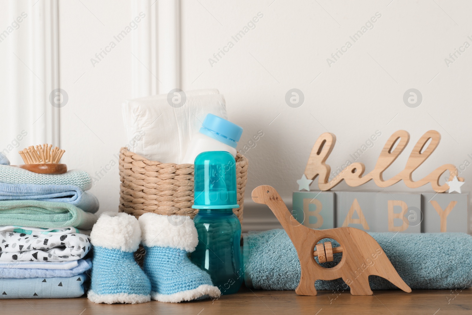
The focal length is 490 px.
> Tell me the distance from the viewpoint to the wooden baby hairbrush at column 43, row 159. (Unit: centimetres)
53.7
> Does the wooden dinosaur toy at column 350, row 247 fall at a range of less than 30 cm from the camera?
No
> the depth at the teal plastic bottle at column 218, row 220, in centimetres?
51.6
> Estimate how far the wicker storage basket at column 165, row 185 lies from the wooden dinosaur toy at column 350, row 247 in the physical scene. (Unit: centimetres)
20.3
